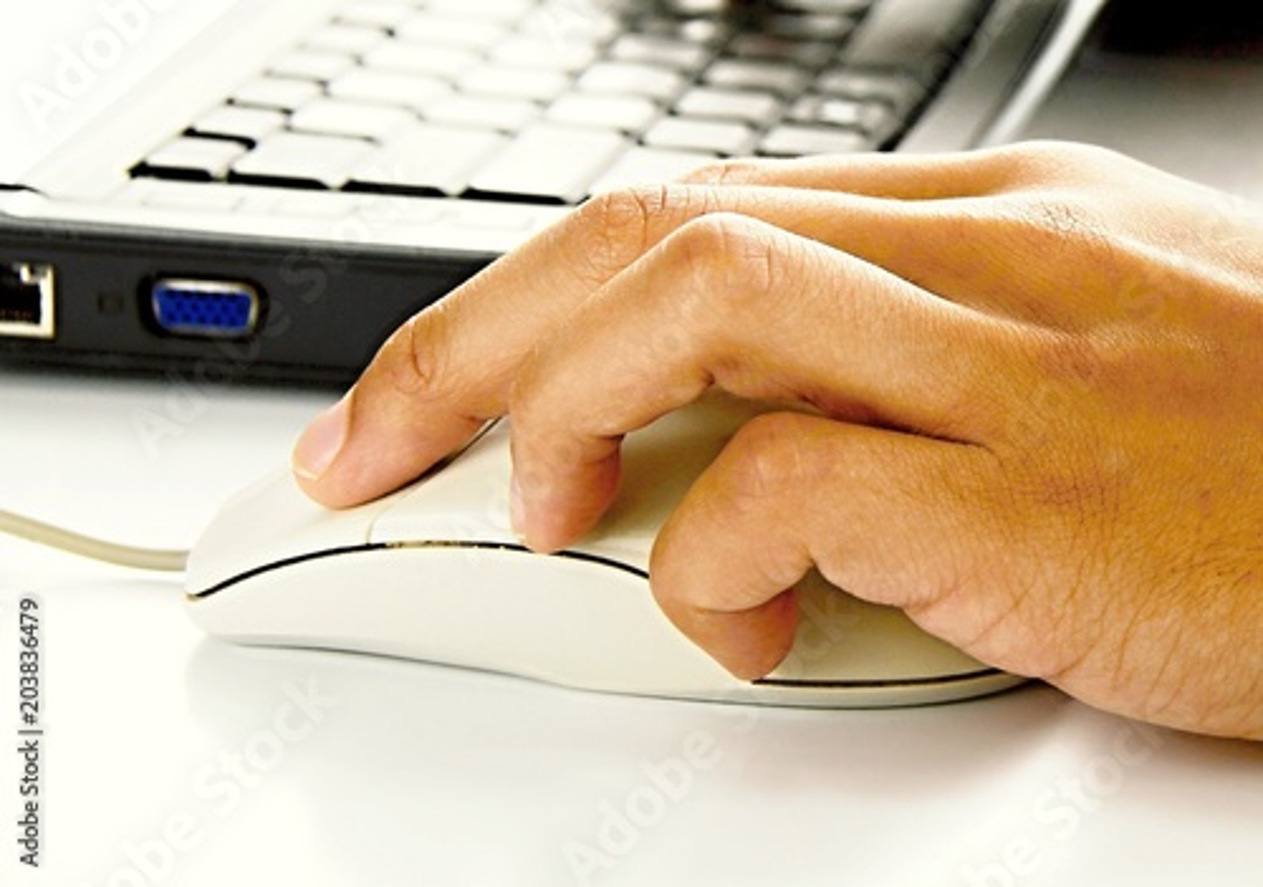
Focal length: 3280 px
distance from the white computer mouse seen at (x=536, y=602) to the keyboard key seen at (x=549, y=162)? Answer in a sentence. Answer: distance from the white computer mouse seen at (x=536, y=602) to the keyboard key seen at (x=549, y=162) is roughly 0.122 m
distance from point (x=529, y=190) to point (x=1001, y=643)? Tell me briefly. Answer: distance from point (x=529, y=190) to point (x=1001, y=643) is roughly 0.139 m
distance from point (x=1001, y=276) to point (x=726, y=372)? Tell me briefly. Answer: distance from point (x=1001, y=276) to point (x=726, y=372) is roughly 0.041 m
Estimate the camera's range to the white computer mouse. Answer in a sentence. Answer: The range from the camera to the white computer mouse is 0.437 m.
